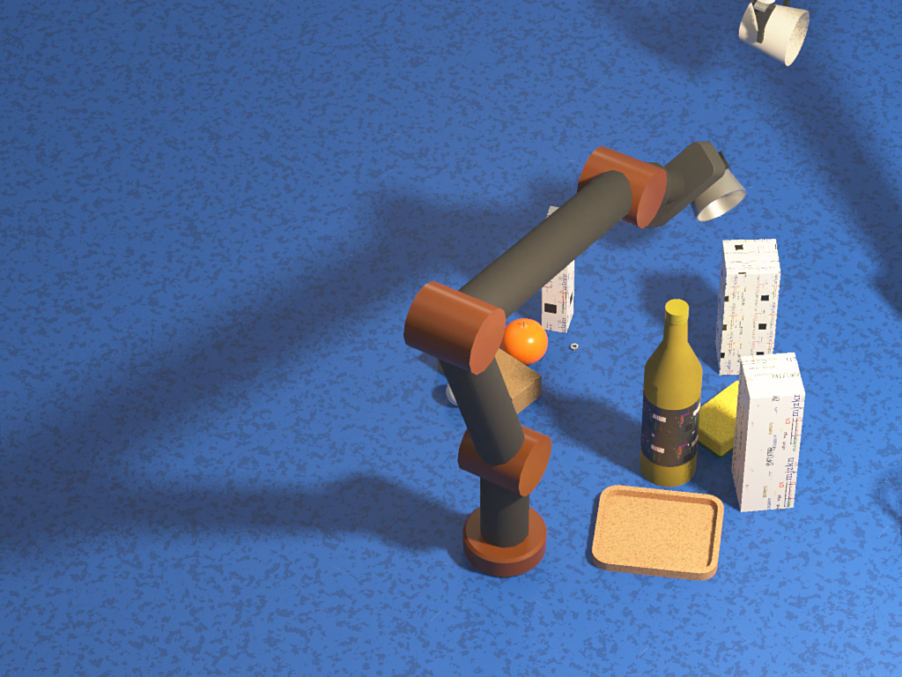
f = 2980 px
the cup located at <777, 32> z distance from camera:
4.22 meters.
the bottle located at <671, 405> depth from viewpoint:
3.89 meters.
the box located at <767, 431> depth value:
3.86 meters.
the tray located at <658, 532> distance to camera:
3.94 meters.
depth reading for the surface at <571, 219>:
3.75 meters.
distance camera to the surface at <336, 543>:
3.94 meters.
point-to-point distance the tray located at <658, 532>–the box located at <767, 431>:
0.21 meters.
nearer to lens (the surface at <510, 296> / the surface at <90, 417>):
The surface at <510, 296>.
